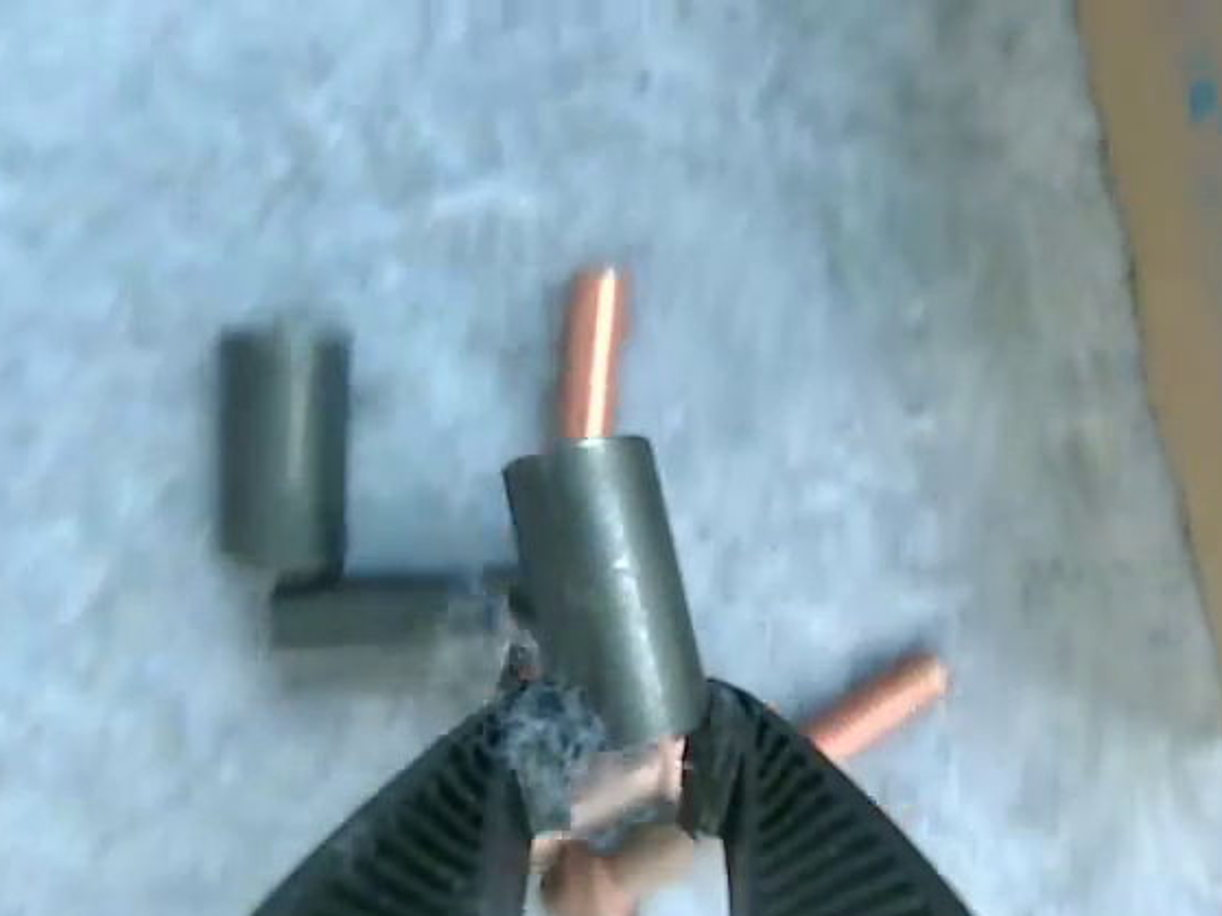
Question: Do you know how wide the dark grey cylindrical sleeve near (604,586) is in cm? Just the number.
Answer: 1.5

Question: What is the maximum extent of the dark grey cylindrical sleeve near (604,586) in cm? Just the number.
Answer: 3.1

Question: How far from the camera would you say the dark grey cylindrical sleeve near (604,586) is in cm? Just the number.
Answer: 9.7

